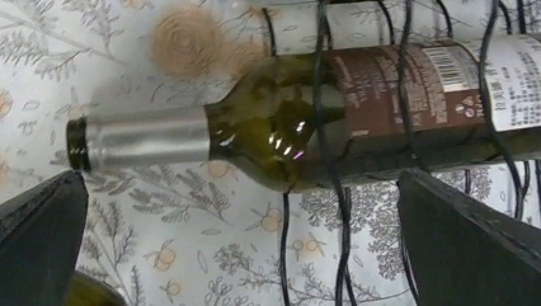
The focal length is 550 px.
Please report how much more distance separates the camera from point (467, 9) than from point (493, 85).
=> 3.5in
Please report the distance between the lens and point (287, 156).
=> 10.6in
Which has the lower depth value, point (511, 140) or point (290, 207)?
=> point (511, 140)
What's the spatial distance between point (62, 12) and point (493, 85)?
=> 9.5in
